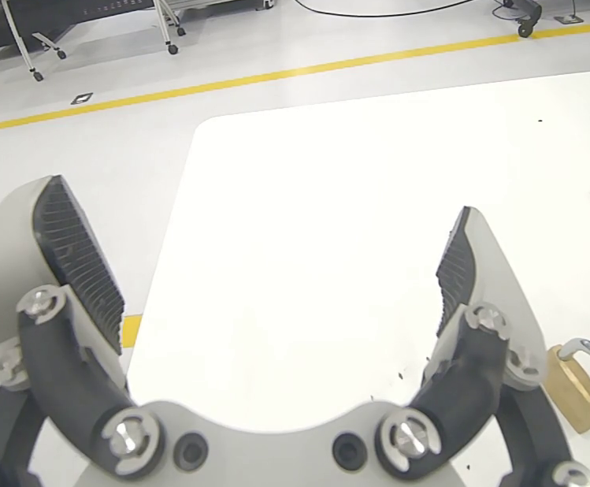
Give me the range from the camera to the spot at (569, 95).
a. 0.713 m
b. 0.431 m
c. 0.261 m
b
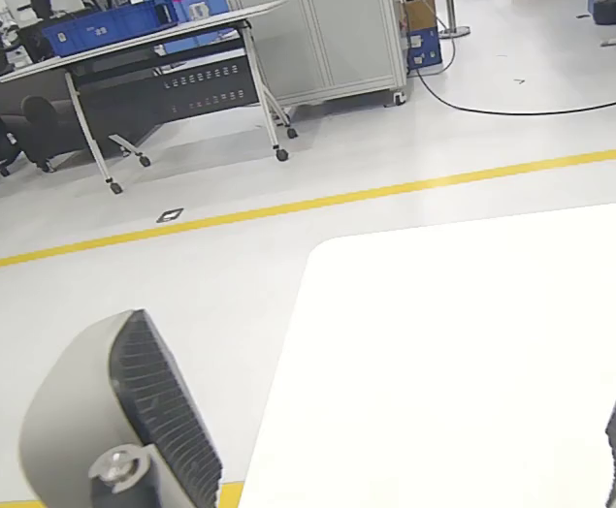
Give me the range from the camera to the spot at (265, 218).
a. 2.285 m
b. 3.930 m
a
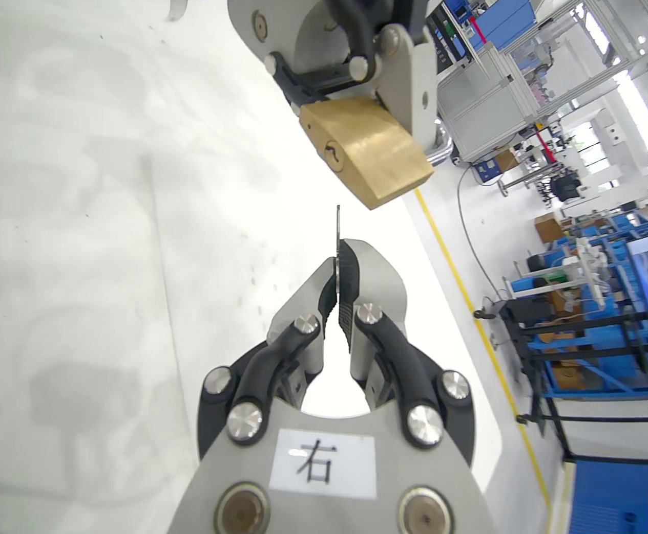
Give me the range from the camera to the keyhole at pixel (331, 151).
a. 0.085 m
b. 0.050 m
a
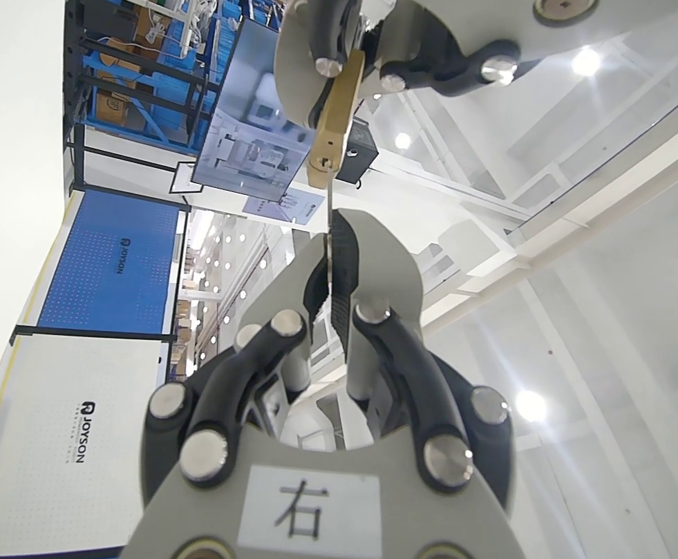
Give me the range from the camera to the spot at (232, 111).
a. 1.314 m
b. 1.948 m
b
